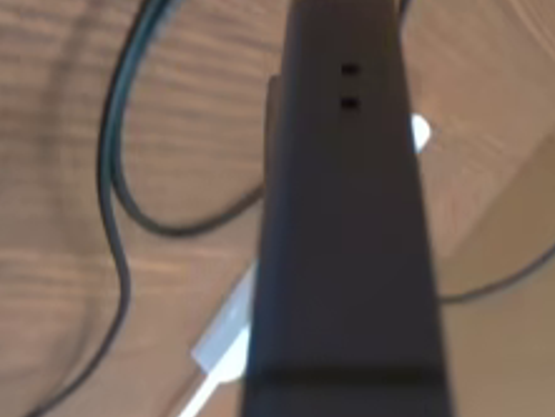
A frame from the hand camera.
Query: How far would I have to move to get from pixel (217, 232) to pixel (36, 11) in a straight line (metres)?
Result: Somewhere around 0.200 metres.
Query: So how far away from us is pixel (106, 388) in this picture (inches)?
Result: Roughly 18.7 inches.
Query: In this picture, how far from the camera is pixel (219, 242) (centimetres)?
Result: I'd estimate 45.6 centimetres.
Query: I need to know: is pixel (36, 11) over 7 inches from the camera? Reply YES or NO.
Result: YES
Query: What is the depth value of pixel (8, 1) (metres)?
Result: Approximately 0.257 metres.
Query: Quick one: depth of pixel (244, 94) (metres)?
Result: Maybe 0.378 metres.
